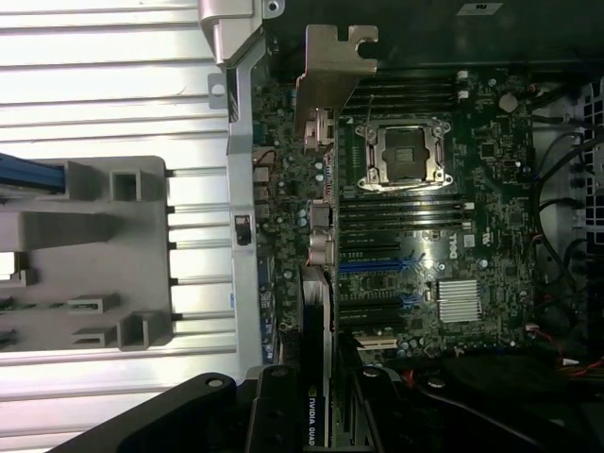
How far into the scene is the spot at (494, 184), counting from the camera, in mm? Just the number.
398
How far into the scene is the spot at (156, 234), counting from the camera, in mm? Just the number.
405
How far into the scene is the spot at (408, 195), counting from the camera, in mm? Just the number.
394
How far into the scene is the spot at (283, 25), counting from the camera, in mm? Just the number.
282
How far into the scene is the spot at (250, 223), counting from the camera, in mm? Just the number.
243
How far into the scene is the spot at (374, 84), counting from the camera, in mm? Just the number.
388
